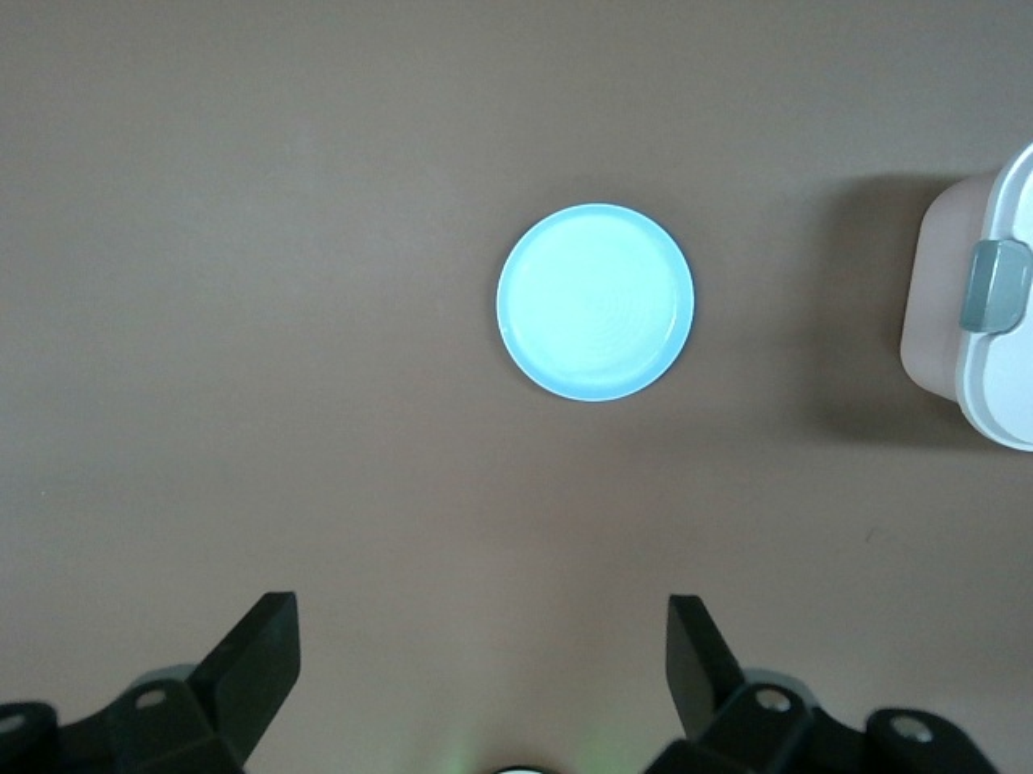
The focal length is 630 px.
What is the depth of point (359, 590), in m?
0.679
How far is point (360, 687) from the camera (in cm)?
70.2
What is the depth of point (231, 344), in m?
0.633
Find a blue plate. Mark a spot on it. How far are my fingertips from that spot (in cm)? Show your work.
Where the fingertips would meet: pixel (482, 630), depth ≈ 16.4 cm
Blue plate: pixel (598, 294), depth ≈ 59.9 cm
Forward = object depth − fingertip depth = 59.9 − 16.4 = 43.5 cm
Right of the fingertips ≈ 8.3 cm
Down from the fingertips ≈ -15.8 cm
Total distance = √(forward² + right² + down²) = √(43.5² + 8.3² + (-15.8)²) = 47.0 cm
